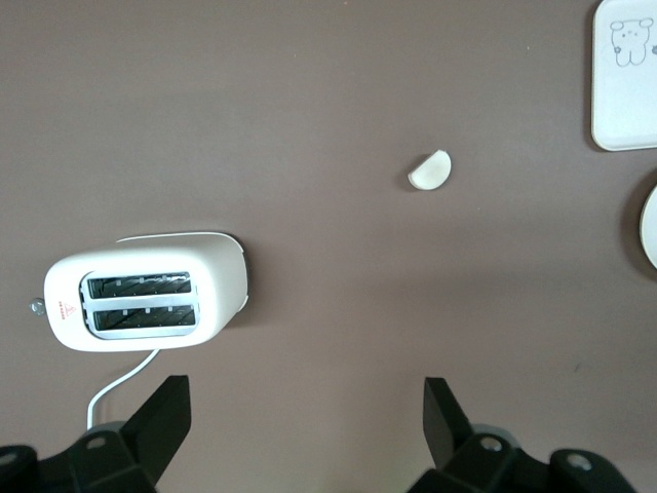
what's the side-to-side gap from the fingers to the toaster @ (147, 291)
Answer in inches. Count right as positive.
-9
How much does the wrist need to advance for the fingertips to be even with the toaster @ (147, 291) in inches?
14
